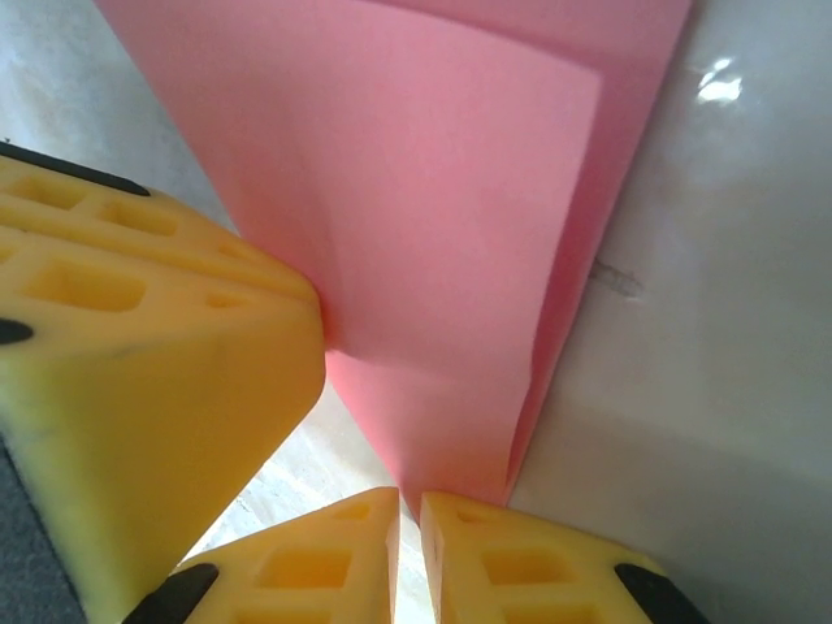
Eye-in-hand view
To be aimed dead at the pink paper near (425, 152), I should move in my camera view up.
